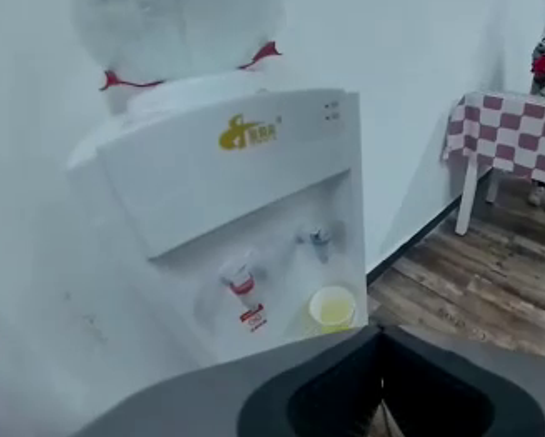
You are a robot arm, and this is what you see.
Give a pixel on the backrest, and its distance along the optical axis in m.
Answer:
not in the image
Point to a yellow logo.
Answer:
(247,130)
